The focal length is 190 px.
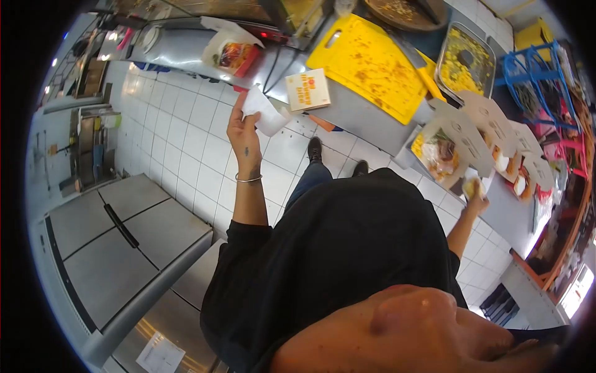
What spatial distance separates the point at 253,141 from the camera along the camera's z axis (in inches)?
12.67

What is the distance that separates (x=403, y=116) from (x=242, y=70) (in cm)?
53.4

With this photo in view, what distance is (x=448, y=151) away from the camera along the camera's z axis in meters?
0.451

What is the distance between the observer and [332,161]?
4.650 feet

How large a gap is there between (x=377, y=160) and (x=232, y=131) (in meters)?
1.203

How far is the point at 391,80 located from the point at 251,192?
47.4 centimetres

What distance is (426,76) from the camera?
16.56 inches

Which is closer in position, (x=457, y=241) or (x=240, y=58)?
(x=457, y=241)

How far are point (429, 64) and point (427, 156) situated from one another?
290 millimetres

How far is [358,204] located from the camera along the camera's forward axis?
0.246 meters

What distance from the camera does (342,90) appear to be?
49.8cm

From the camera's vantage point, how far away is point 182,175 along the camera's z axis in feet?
5.528

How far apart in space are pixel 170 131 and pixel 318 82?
6.626 ft

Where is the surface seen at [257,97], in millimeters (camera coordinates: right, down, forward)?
(-124, -176, 339)

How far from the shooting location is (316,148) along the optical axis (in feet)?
4.460

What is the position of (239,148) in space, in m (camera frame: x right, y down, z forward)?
(-0.147, -0.067, 0.324)

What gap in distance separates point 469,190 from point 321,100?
524mm

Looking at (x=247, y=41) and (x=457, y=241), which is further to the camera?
(x=247, y=41)

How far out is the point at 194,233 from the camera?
1.472 metres

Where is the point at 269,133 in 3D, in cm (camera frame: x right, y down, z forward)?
(-10.2, -10.8, 37.5)
